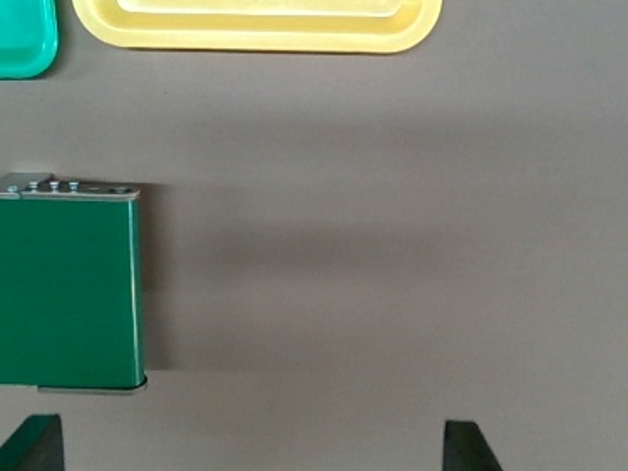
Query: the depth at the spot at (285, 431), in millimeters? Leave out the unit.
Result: 593
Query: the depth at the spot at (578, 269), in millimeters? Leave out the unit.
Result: 546
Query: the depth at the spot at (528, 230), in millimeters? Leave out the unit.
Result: 535
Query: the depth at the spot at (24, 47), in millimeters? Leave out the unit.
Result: 481
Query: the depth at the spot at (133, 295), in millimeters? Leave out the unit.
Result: 483
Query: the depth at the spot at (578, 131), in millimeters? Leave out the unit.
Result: 510
